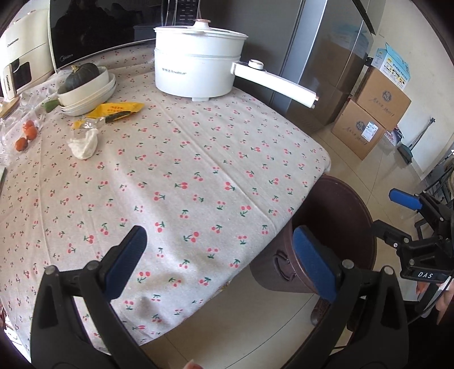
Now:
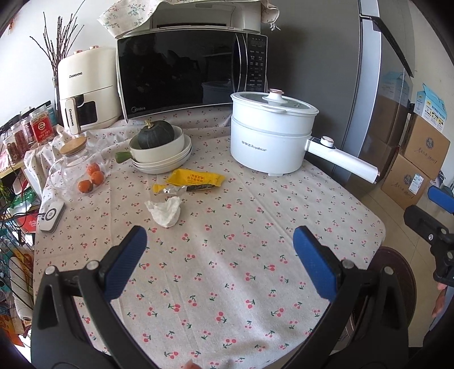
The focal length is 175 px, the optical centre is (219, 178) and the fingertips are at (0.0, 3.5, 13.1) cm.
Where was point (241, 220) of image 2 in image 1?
[155, 141]
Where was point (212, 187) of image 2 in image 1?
[128, 114]
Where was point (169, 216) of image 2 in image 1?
[85, 146]
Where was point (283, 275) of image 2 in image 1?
[197, 193]
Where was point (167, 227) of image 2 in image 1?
[84, 159]
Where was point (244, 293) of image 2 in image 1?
[153, 215]
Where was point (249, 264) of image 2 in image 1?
[158, 183]
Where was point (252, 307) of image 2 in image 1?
[162, 231]
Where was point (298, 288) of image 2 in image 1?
[216, 209]
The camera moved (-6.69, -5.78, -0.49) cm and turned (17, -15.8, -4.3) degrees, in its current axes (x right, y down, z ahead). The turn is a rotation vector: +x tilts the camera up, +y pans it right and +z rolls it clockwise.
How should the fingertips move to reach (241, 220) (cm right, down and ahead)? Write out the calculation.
Same point in image 1: (155, 141)
Lens distortion: too large to triangulate
Depth by eye: about 31.5 cm
Right of the camera: about 4.1 cm
Down from the camera: about 7.8 cm
Offset = (right, down, depth) - fingertips = (4.1, 7.8, 31.5) - (0.0, 3.5, 13.1) = (4.1, 4.3, 18.4) cm
Is that point where the fingertips would close? no
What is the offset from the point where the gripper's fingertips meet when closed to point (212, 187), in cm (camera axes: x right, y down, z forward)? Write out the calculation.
Same point in image 1: (128, 114)
Lens distortion: too large to triangulate
Depth by eye: about 36.4 cm
Right of the camera = (x - centre x) * depth / focal length = (212 - 219) * 36.4 / 175 = -1.5 cm
Down from the camera = (y - centre y) * depth / focal length = (187 - 178) * 36.4 / 175 = 1.9 cm
Offset = (right, down, depth) - fingertips = (-1.5, 1.9, 36.4) - (0.0, 3.5, 13.1) = (-1.5, -1.6, 23.3) cm
Is that point where the fingertips would close? no
